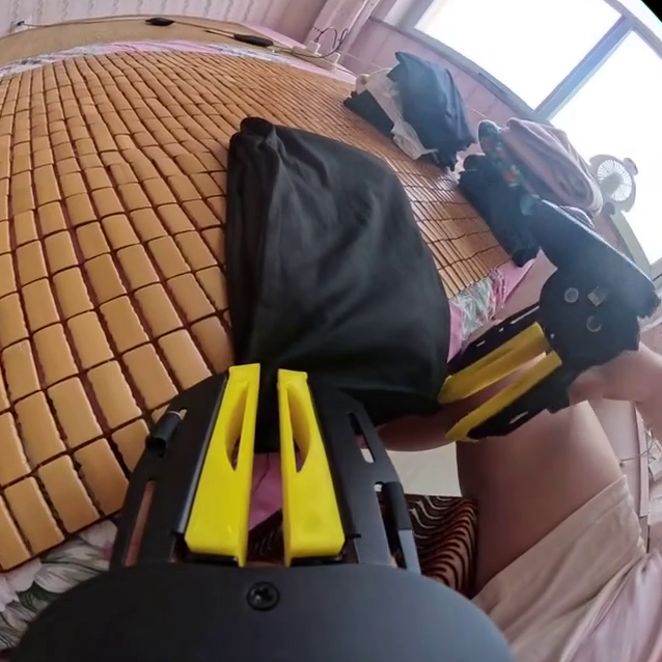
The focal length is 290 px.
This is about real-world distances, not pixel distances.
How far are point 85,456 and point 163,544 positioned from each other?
0.108 m

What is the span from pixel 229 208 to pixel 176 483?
24.0cm

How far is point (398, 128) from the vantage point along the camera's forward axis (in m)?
0.580

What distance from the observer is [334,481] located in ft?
0.237

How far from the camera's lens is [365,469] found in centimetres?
7.7

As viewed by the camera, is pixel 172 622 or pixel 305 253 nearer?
pixel 172 622

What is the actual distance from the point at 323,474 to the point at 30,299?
204mm

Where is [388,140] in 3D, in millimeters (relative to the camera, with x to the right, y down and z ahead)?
(147, -432, 598)

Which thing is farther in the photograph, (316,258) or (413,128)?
(413,128)

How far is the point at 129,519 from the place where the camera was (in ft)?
0.165

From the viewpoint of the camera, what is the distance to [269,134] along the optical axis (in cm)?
29.4

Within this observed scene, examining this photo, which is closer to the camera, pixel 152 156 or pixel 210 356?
pixel 210 356

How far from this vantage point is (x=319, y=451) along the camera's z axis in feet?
0.266

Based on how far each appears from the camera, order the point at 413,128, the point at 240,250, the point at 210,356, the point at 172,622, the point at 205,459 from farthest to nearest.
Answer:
the point at 413,128
the point at 240,250
the point at 210,356
the point at 205,459
the point at 172,622

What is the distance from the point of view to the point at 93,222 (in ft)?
0.557

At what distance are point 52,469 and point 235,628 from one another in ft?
0.461

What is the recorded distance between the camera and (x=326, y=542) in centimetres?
5.6

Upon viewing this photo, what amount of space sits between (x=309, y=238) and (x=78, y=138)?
290 millimetres

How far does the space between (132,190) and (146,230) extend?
5.7 centimetres

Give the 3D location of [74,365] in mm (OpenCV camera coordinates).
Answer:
(-145, 16, 123)

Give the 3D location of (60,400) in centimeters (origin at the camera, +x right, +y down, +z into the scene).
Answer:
(-14.5, 3.4, 11.0)

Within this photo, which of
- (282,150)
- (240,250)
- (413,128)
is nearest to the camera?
(240,250)

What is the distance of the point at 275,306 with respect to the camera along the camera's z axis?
20.2 centimetres
